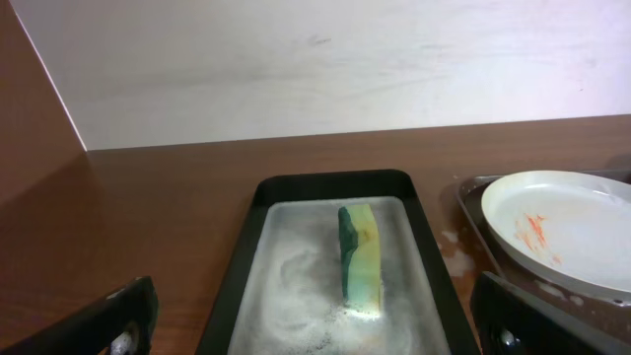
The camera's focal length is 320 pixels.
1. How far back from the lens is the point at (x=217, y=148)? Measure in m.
0.612 meters
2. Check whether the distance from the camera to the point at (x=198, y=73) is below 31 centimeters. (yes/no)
No
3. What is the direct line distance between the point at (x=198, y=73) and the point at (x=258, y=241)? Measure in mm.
362 millimeters
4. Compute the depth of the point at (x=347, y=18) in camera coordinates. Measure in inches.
20.2 inches
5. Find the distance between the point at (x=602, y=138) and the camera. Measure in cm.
50.4 centimeters
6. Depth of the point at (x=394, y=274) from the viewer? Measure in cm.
30.5 centimeters
